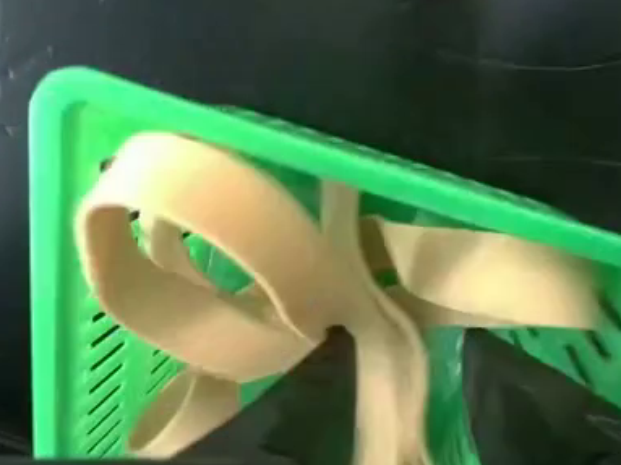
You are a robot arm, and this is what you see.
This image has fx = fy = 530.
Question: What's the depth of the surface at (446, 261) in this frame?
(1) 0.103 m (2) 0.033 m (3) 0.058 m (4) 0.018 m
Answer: (1)

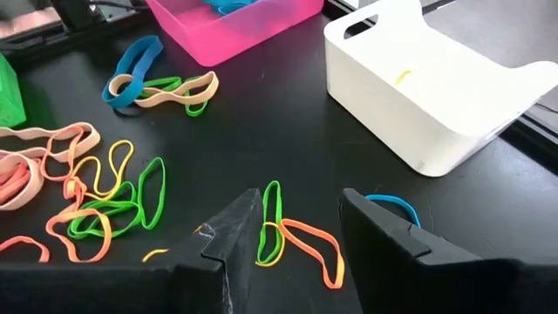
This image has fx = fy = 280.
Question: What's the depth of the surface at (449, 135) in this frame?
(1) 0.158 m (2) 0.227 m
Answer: (2)

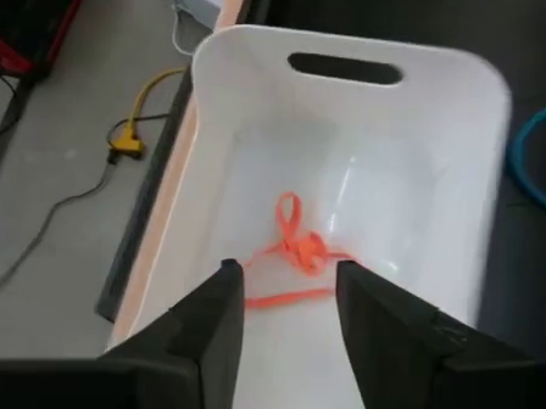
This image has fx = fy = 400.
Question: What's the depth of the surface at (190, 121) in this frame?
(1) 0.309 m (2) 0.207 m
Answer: (2)

